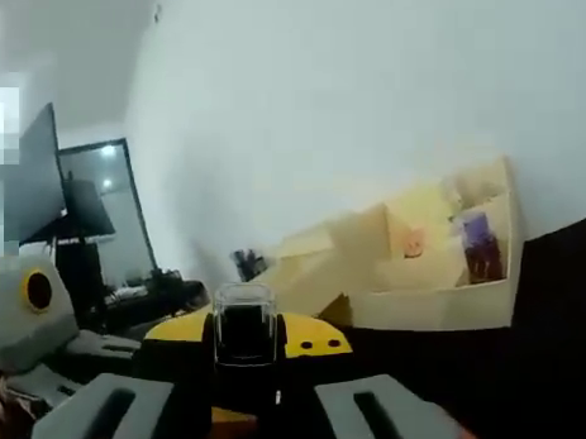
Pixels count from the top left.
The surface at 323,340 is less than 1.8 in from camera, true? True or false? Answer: False.
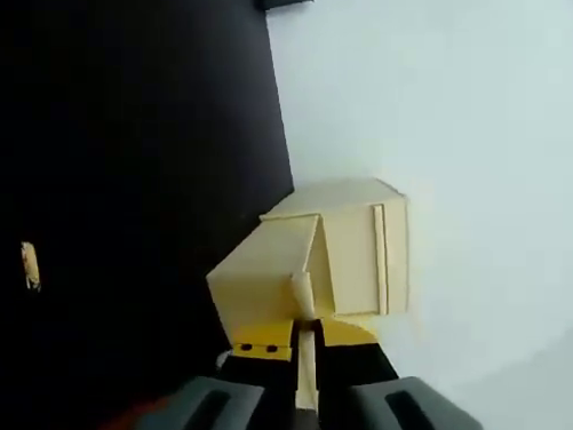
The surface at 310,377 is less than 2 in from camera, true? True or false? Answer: False.
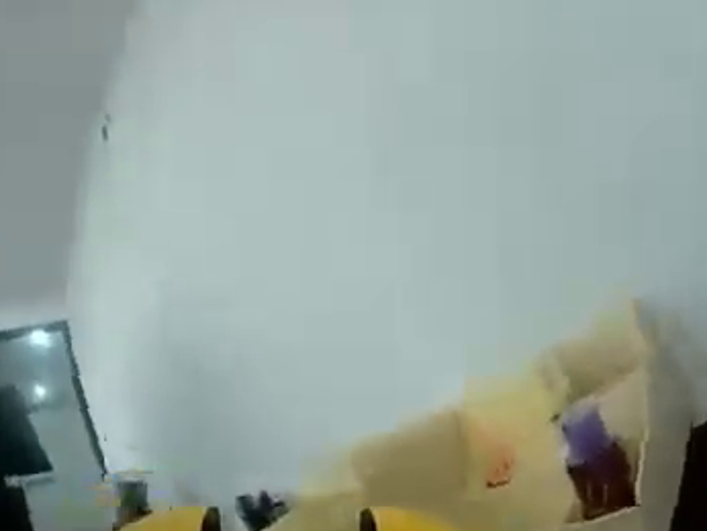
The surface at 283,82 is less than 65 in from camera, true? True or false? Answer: True.
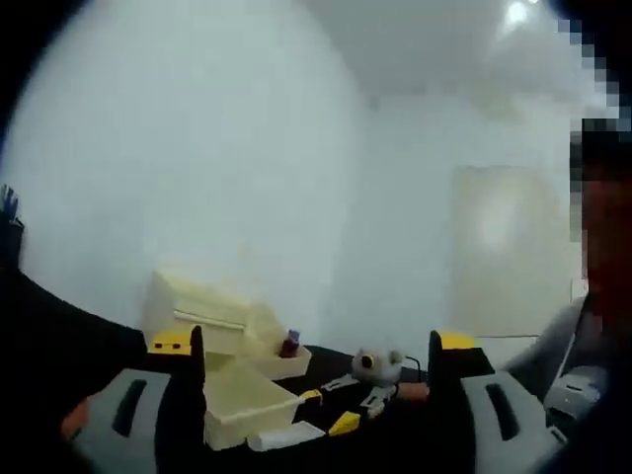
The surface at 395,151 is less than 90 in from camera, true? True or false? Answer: True.
